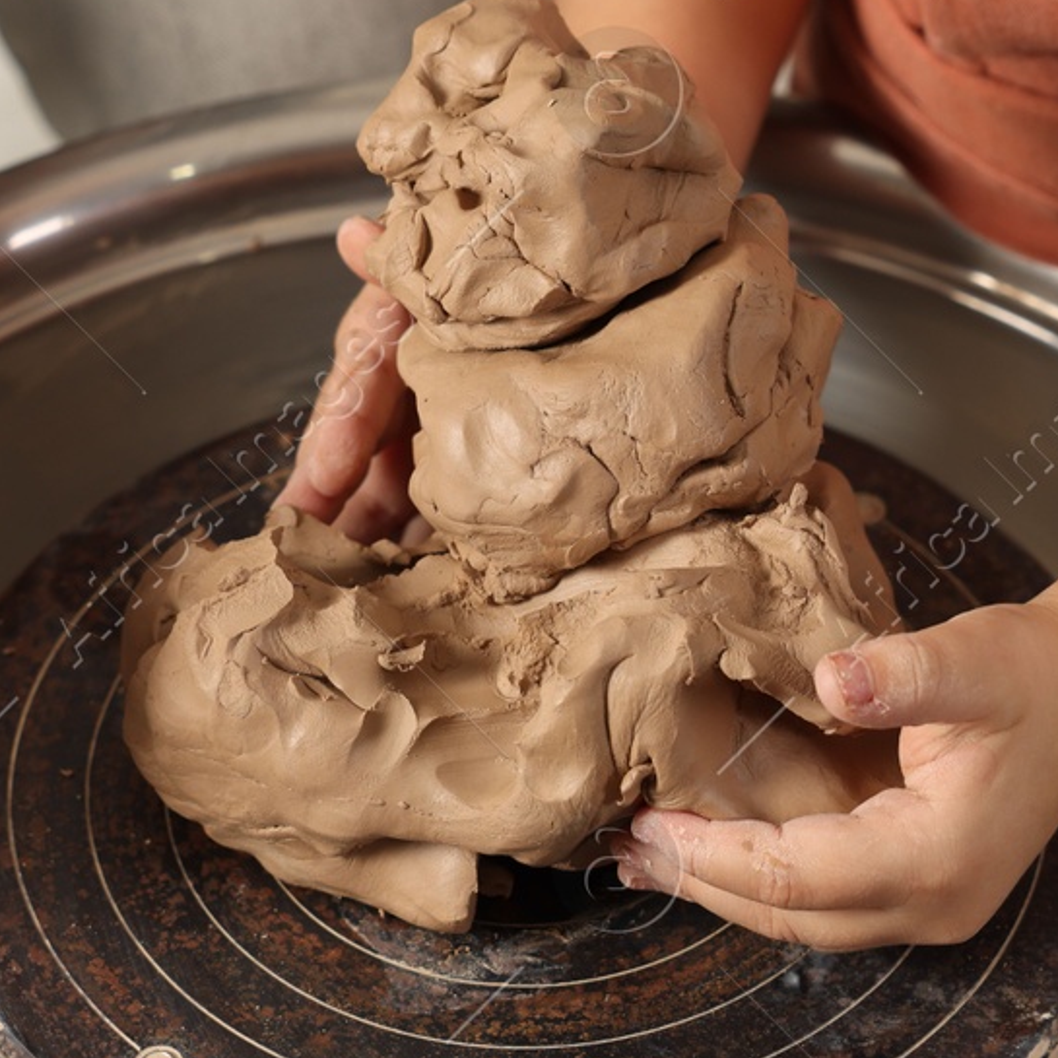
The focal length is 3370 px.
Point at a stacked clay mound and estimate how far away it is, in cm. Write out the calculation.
Location: (540, 515)
Endpoints: (400, 915), (680, 76)
Apparent size = √((680 - 400)² + (915 - 76)²) = 884 px
Physical size ≈ 21.3 cm
Distance from the camera = focal length × physical size / apparent size = 3370 × 21.3 / 884 = 81.2 cm
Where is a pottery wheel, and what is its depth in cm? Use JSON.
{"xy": [488, 1024], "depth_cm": 81.3}
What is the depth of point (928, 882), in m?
0.780
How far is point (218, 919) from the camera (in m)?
0.840
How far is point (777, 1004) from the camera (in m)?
0.813
